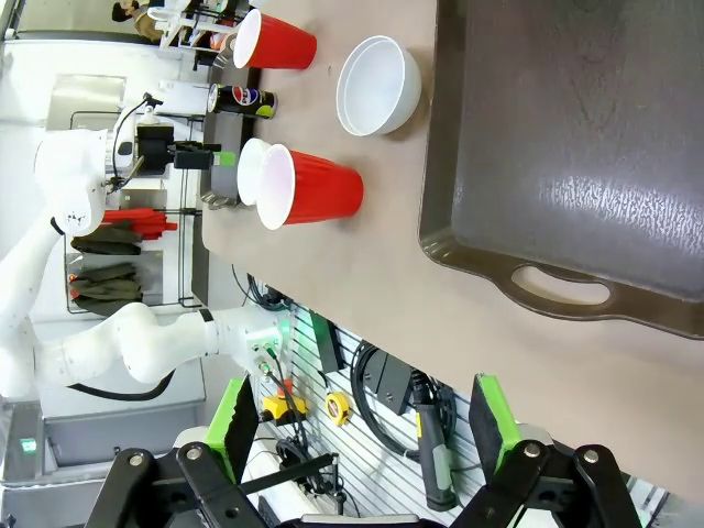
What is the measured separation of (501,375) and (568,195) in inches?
6.64

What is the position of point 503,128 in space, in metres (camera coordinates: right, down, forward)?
(0.132, -0.127, 0.317)

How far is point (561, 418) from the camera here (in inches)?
11.25

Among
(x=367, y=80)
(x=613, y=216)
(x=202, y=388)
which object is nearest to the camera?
(x=613, y=216)

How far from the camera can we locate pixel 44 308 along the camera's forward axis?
3004mm

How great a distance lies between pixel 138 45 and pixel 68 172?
11.828 ft

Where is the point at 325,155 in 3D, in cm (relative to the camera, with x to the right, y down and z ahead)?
(-3.9, -16.6, 54.9)

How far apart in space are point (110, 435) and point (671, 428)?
491.4 cm

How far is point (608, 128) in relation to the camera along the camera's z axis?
0.785ft

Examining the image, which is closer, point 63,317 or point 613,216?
point 613,216

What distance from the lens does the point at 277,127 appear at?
0.667m

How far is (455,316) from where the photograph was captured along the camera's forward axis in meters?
0.378

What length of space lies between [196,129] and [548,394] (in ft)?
12.812

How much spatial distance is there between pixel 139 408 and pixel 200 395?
768 millimetres

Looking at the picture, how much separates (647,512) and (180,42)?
3.776m

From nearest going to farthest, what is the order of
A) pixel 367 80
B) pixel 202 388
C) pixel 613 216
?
pixel 613 216 < pixel 367 80 < pixel 202 388

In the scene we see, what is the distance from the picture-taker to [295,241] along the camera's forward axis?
0.632m

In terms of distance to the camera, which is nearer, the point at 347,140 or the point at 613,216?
the point at 613,216

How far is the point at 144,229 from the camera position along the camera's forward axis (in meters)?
3.278

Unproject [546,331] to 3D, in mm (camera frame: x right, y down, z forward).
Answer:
(159, 48, 300)

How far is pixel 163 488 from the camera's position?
83mm

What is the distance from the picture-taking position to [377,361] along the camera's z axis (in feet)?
2.242

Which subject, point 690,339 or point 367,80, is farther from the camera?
point 367,80
